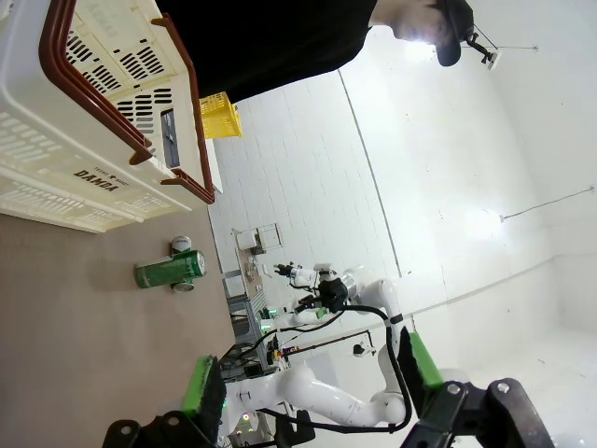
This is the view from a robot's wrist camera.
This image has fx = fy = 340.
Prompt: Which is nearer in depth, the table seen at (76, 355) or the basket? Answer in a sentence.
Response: The basket is nearer.

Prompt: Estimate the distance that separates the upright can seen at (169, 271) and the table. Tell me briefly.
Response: About 0.255 metres.

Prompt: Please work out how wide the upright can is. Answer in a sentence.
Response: My estimate is 0.045 metres.

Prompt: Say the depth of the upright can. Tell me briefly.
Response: Roughly 0.579 metres from the viewpoint.

